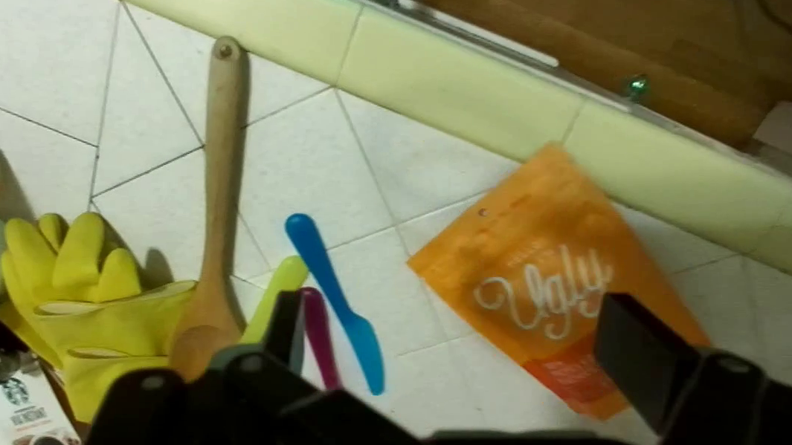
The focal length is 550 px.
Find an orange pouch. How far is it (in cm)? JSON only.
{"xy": [535, 268], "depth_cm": 38.8}
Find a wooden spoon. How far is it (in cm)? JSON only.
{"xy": [222, 172], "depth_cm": 39.3}
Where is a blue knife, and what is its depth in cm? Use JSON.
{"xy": [330, 283], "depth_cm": 43.5}
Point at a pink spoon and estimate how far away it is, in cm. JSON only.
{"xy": [320, 342], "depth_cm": 45.6}
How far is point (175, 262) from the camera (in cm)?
44.8
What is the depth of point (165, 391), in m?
0.105
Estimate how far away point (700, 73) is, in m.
1.180
